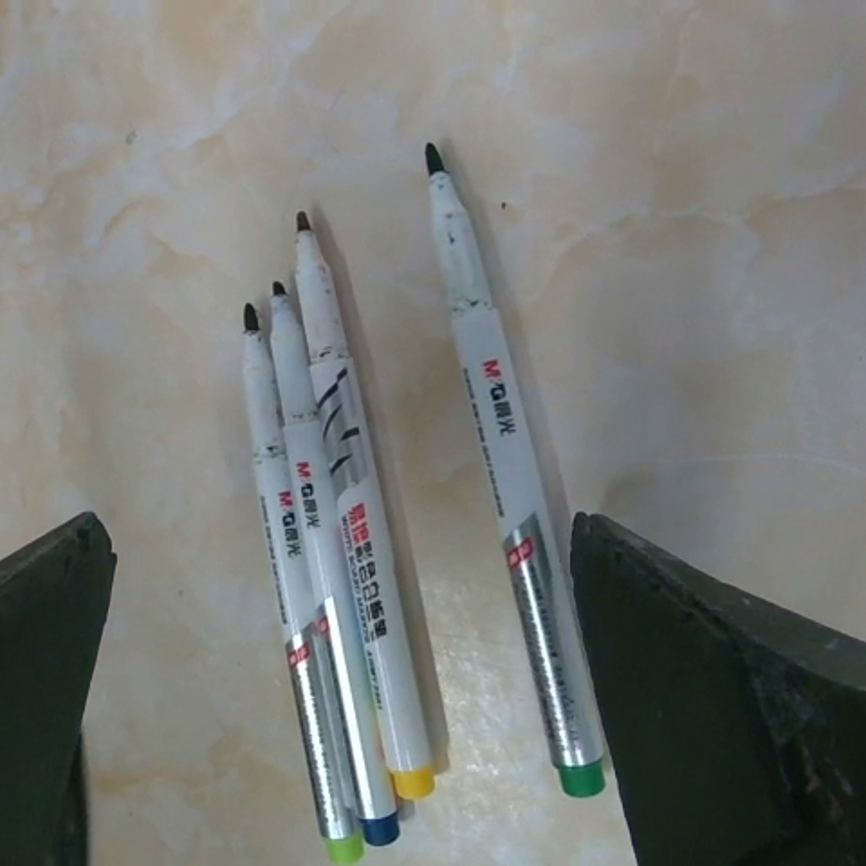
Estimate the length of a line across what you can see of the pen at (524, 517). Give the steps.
Actual size ≈ 13.2 cm
Edges: (443, 163), (588, 794)
Apparent size = √((588 - 443)² + (794 - 163)²) = 647 px
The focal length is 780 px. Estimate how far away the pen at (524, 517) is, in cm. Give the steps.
Distance from the camera = focal length × actual size / apparent size = 780 × 13.2 / 647 = 15.9 cm
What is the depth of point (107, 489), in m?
0.22
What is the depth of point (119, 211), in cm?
20.3
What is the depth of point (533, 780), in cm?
16.9
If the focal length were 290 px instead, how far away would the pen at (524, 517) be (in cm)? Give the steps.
Distance from the camera = focal length × actual size / apparent size = 290 × 13.2 / 647 = 5.9 cm
